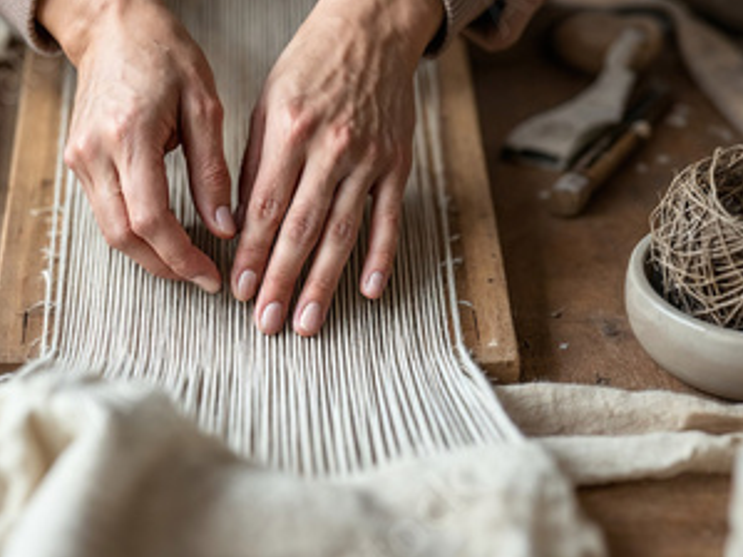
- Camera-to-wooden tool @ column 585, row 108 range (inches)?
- 43.6 in.
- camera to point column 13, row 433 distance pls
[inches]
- 30.9 in.
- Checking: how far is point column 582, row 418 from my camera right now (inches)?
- 35.2 in.
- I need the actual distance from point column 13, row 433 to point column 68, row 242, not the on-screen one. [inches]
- 8.6 in.
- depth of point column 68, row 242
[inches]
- 39.0 in.
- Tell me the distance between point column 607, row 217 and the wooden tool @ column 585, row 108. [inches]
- 3.5 in.
